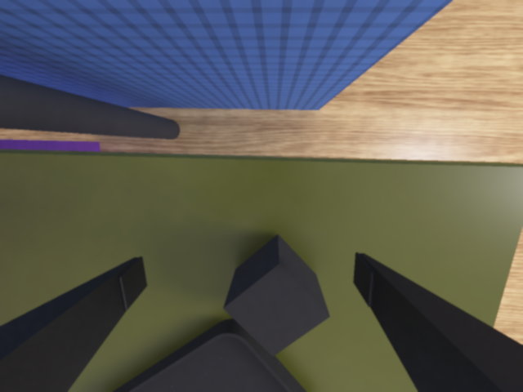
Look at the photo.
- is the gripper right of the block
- no
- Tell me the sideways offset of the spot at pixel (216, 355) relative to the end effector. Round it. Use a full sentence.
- The left/right displacement of the spot at pixel (216, 355) relative to the tool tip is 3cm to the left.
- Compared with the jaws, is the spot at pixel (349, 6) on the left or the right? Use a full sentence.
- To line up with the spot at pixel (349, 6), the gripper must shift right.
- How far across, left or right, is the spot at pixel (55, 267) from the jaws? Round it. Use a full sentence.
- Centering the tool tip on the spot at pixel (55, 267) calls for a sideways translation of 16cm to the left.
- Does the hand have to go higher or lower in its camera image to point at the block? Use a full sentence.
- For pointing at the block, the required shift in the wrist image is down.
